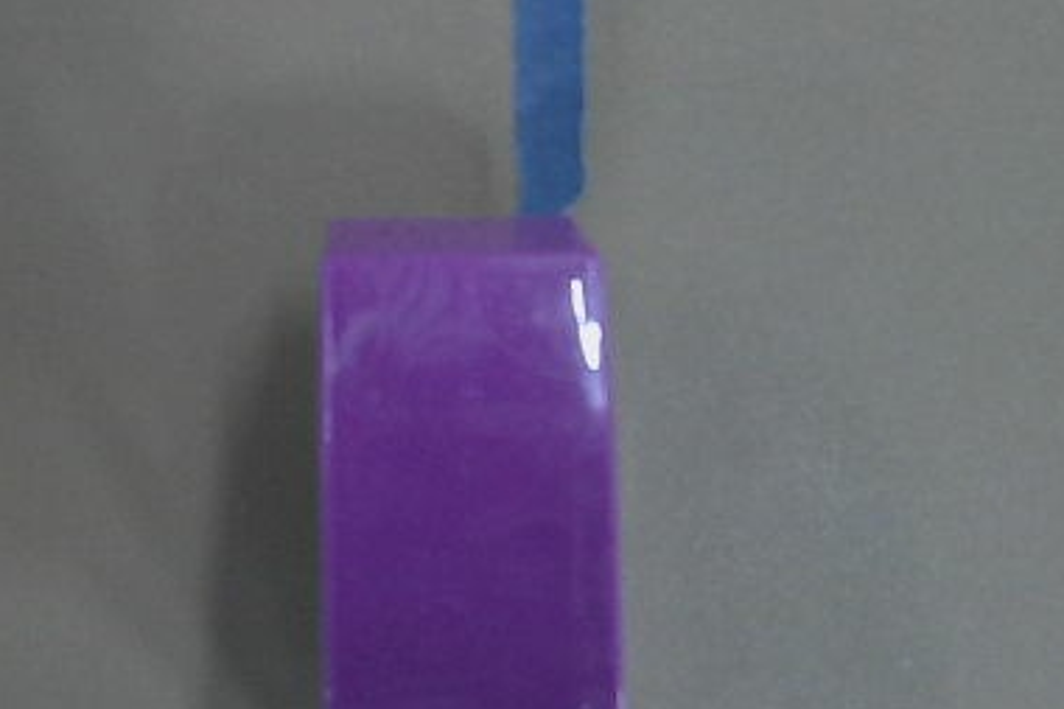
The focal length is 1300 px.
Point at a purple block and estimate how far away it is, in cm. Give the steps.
Location: (471, 475)
Edges: (326, 526), (614, 521)
Size in pixels = √((614 − 326)² + (526 − 521)²) = 288 px
Actual size ≈ 3.0 cm
Depth = focal length × actual size ÷ size in pixels = 1300 × 3.0 ÷ 288 = 13.5 cm
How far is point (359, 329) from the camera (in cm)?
13.6
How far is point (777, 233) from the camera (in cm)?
18.5
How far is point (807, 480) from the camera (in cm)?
18.9
